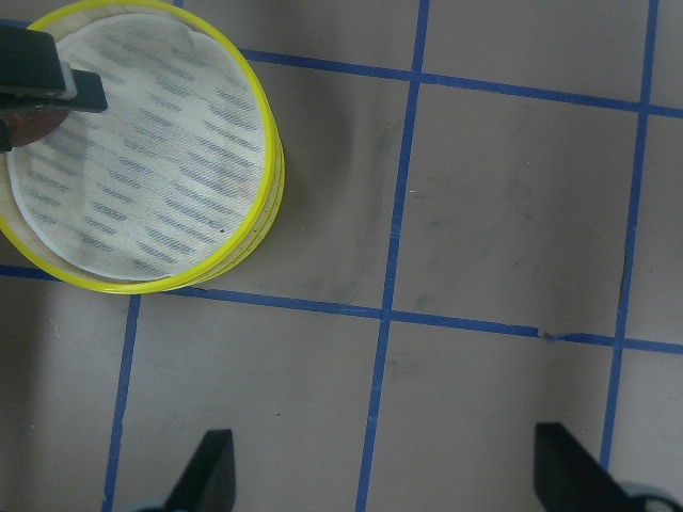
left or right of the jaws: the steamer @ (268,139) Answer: left
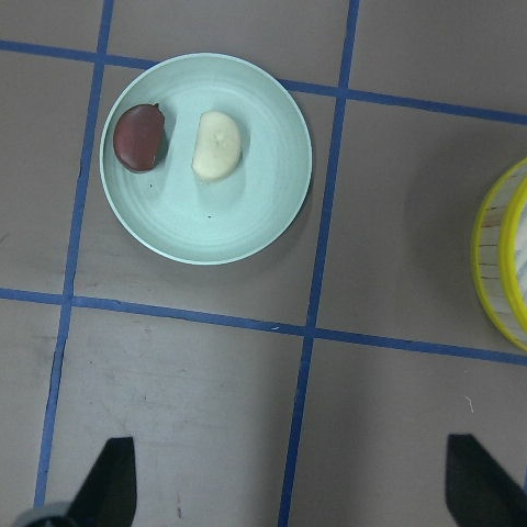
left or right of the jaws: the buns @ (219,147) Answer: left
